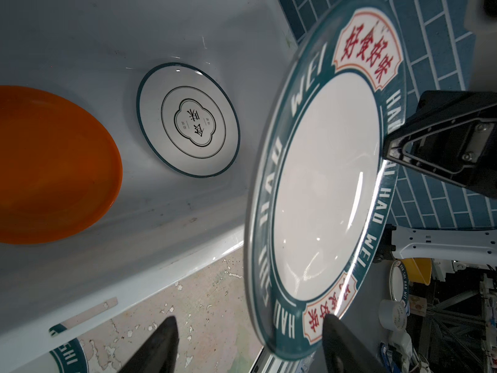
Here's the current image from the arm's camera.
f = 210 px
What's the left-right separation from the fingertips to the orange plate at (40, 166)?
Close to 21.8 centimeters left.
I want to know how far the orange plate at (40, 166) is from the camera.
The orange plate at (40, 166) sits about 22.1 centimeters away.
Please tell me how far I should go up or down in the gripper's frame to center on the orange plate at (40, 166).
The up/down move of the end effector in its own frame that lines it up with the orange plate at (40, 166) is 2.3 centimeters up.
